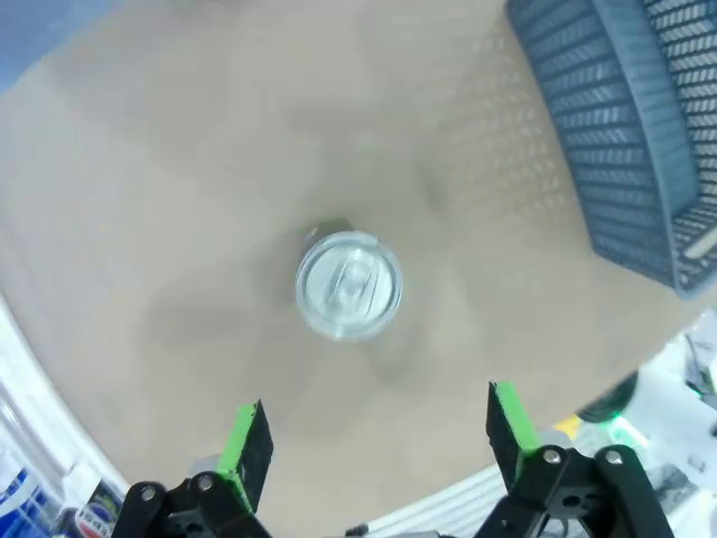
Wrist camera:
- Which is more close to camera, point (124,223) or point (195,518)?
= point (195,518)
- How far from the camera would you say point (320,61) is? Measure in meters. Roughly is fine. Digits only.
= 0.29
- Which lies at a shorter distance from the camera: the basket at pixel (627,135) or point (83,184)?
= basket at pixel (627,135)
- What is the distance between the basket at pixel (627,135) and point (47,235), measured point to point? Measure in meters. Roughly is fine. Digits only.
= 0.50
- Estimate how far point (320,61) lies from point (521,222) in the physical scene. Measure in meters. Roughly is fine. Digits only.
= 0.23
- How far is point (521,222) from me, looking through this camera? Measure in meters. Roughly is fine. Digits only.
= 0.35
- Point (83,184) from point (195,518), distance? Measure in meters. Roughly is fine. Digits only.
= 0.32
